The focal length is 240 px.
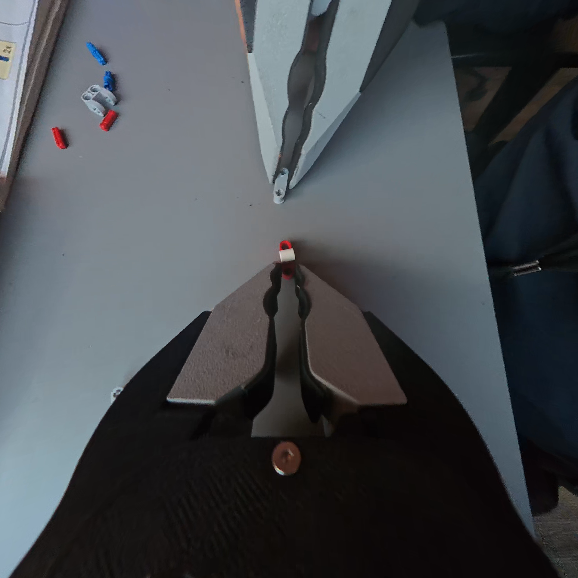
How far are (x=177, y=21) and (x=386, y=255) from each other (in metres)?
0.250

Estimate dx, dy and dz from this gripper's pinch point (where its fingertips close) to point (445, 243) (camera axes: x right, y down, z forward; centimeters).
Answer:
(10.7, -1.6, 1.3)

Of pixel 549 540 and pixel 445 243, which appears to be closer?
pixel 445 243

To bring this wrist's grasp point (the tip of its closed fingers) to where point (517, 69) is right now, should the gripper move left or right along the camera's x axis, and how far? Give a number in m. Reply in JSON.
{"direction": "right", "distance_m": 0.300}

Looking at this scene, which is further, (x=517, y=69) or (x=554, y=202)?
(x=517, y=69)

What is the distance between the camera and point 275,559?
0.125 feet

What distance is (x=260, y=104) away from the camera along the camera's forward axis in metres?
0.136

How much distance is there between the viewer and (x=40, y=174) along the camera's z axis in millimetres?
159

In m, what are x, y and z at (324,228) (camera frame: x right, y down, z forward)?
(0.024, -0.041, 0.163)

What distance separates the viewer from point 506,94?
352mm

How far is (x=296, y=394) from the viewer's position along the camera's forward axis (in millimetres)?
139

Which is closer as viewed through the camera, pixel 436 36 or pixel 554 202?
pixel 554 202

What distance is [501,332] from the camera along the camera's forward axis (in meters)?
0.189

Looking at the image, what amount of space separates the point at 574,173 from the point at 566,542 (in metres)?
1.232

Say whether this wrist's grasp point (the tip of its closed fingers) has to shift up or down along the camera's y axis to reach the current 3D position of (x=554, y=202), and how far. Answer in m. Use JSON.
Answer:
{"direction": "up", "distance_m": 0.043}

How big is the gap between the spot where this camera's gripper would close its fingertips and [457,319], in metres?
0.112

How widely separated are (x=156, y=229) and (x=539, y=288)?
26.1cm

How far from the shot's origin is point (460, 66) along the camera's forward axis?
254 millimetres

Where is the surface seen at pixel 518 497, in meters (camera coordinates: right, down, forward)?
(0.125, 0.114, 0.132)

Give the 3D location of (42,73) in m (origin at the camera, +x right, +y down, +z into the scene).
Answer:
(-0.176, -0.154, 0.173)

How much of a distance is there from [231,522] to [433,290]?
0.526 ft

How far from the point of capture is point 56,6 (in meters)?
0.184

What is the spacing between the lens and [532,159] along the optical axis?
17.7 centimetres

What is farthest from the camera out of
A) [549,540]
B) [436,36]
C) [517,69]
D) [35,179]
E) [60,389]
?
[549,540]

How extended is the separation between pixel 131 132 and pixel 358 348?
0.207 m

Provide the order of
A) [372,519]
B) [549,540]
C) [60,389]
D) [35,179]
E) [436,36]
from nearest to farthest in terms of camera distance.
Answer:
[372,519] < [60,389] < [35,179] < [436,36] < [549,540]
